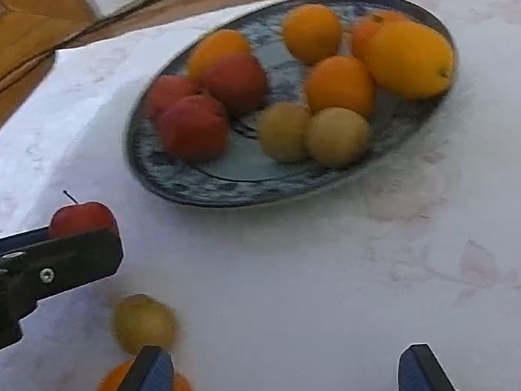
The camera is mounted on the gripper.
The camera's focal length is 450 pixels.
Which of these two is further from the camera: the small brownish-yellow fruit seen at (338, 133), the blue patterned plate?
the blue patterned plate

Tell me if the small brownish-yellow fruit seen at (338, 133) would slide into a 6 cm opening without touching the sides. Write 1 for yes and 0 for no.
1

